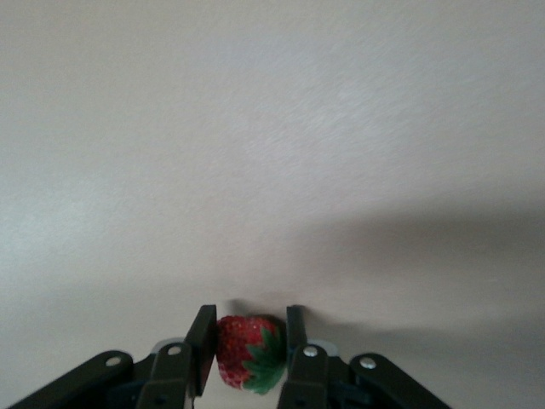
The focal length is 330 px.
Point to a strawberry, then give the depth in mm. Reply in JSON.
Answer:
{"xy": [248, 352], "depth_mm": 144}

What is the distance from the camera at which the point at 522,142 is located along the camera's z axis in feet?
0.379

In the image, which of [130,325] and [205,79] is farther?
[130,325]

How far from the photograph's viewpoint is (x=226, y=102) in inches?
6.10

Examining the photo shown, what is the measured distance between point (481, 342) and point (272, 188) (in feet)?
0.340

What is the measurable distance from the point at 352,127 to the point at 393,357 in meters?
0.099

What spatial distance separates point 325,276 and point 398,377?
52 mm

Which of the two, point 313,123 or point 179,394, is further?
point 313,123

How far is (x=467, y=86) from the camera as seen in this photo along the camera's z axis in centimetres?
12.0

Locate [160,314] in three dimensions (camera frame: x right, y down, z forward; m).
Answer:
(-0.063, 0.060, 0.180)

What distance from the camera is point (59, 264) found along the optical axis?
206 millimetres

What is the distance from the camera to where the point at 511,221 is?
119 mm

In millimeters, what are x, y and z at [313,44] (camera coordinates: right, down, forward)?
(16, -68, 138)

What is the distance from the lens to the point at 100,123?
0.601ft

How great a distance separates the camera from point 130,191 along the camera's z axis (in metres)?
0.180

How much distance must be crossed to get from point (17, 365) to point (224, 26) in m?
0.262

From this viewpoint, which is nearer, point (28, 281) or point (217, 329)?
point (217, 329)

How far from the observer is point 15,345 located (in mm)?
229
